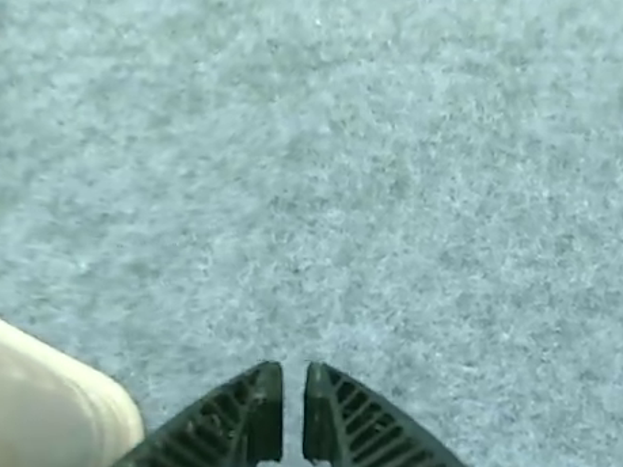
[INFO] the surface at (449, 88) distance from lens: 168 millimeters
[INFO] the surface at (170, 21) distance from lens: 160 millimeters
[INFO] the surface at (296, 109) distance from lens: 159 millimeters
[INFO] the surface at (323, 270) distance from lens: 150 millimeters
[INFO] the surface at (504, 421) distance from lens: 149 millimeters
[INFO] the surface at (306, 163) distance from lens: 156 millimeters
